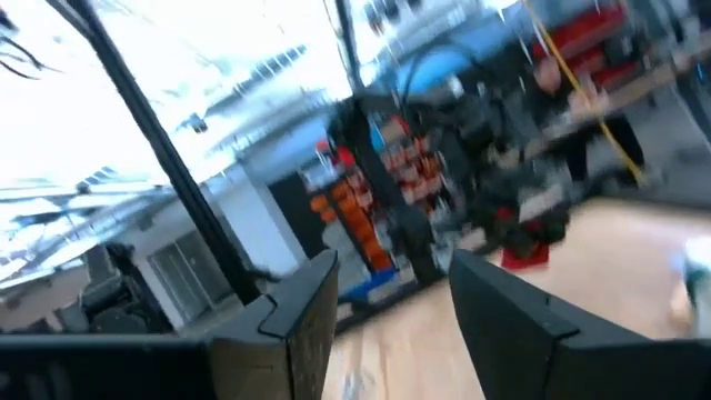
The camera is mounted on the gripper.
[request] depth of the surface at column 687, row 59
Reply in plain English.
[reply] Roughly 2.187 m from the viewpoint.
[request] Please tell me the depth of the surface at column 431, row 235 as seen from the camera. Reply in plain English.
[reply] About 0.757 m from the camera.
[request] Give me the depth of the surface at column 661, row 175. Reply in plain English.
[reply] Somewhere near 2.712 m.
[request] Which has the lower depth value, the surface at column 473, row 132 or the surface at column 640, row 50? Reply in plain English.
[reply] The surface at column 473, row 132, by the look of it.
